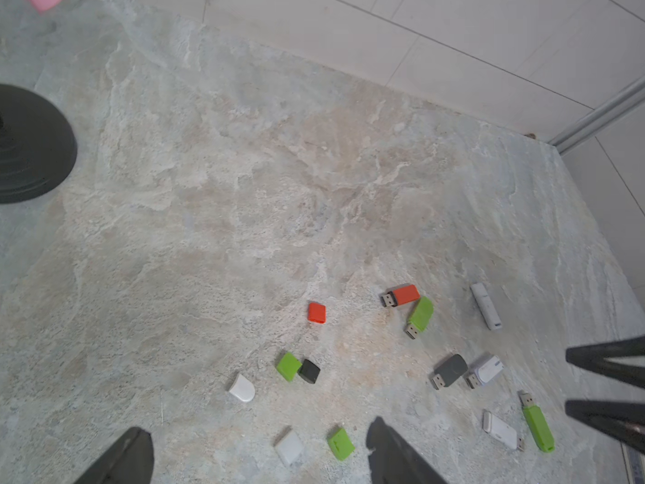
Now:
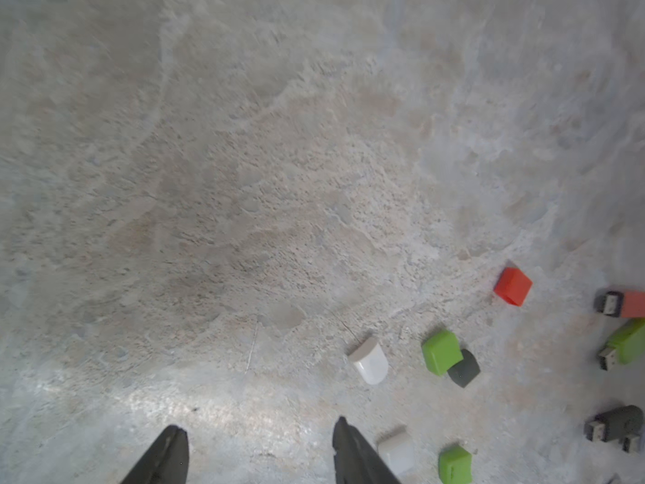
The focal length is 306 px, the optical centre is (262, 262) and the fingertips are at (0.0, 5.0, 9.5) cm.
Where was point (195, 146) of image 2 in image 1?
[101, 311]
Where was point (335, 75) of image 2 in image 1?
[166, 254]
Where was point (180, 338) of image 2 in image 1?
[113, 416]
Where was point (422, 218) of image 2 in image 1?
[242, 298]
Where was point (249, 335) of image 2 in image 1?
[158, 399]
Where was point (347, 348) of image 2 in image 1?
[225, 386]
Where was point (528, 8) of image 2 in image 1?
[256, 192]
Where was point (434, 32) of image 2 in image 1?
[211, 219]
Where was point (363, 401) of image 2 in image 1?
[251, 417]
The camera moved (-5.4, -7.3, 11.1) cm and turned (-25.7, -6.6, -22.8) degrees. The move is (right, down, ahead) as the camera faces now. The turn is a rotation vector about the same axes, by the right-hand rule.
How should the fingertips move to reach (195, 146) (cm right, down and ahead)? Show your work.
In image 1: (101, 311)
Lens distortion: small
Corrected for the turn = (101, 311) rotated by (25.7, 6.6, 22.8) degrees = (155, 113)
Shift in x = 155 - 195 = -40 px
Pixels from centre = 155 - 262 = -107 px
Depth = (focal length * move right - pixels from centre * move ahead) / shift = (306 * (-5.4) - (-107) * 11.1) / (-40) = (-1652.4 - (-1187.7)) / (-40) = -464.7 / (-40) = 11.6 cm
Right of the camera ≈ -2.5 cm
Down from the camera ≈ -4.1 cm
Offset = (right, down, depth) - fingertips = (-2.5, -4.1, 11.6) - (0.0, 5.0, 9.5) = (-2.5, -9.1, 2.1) cm
Would the fingertips close on that exact spot? no
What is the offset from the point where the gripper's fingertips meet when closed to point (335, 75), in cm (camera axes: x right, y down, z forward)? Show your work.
In image 1: (166, 254)
Lens distortion: small
Corrected for the turn = (166, 254) rotated by (25.7, 6.6, 22.8) degrees = (233, 75)
Shift in x = 233 - 335 = -102 px
Pixels from centre = 233 - 262 = -29 px
Depth = (focal length * move right - pixels from centre * move ahead) / shift = (306 * (-5.4) - (-29) * 11.1) / (-102) = (-1652.4 - (-321.9)) / (-102) = -1330.5 / (-102) = 13.0 cm
Right of the camera ≈ 3.1 cm
Down from the camera ≈ -7.5 cm
Offset = (right, down, depth) - fingertips = (3.1, -7.5, 13.0) - (0.0, 5.0, 9.5) = (3.1, -12.5, 3.5) cm
Would the fingertips close on that exact spot? no
